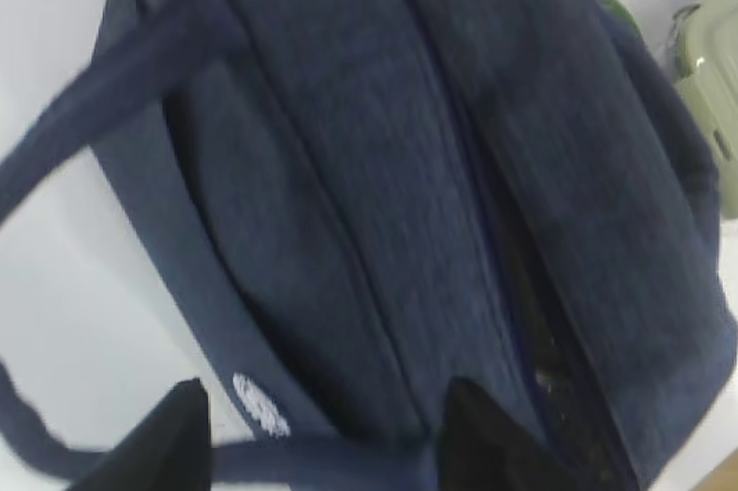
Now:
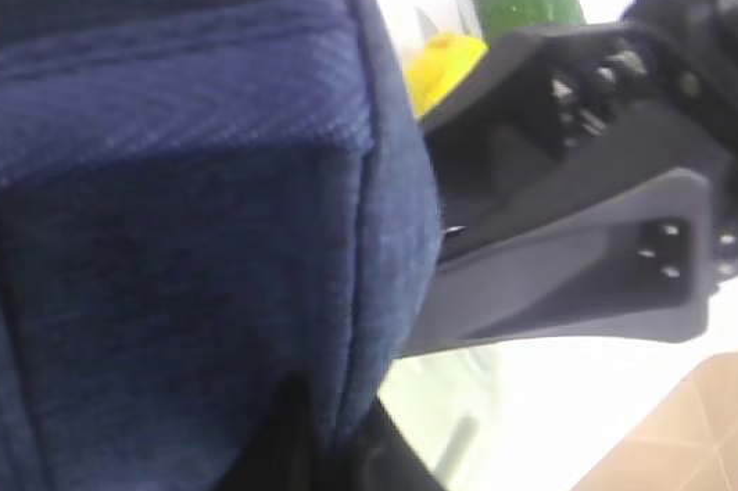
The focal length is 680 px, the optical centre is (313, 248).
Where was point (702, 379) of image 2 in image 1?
out of view
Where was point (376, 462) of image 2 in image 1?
on the gripper
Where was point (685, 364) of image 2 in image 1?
out of view
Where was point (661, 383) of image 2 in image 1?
out of view
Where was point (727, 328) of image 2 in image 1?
out of view
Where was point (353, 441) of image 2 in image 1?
on the gripper
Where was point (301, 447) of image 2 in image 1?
on the gripper
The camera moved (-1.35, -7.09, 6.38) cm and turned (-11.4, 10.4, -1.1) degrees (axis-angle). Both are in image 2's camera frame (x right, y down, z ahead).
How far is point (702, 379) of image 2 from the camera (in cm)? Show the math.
In image 1: out of view, so can't triangulate
Depth ≈ 168.2 cm
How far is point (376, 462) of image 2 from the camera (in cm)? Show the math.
In image 1: it moves with the camera, so can't triangulate
Depth ≈ 8.8 cm
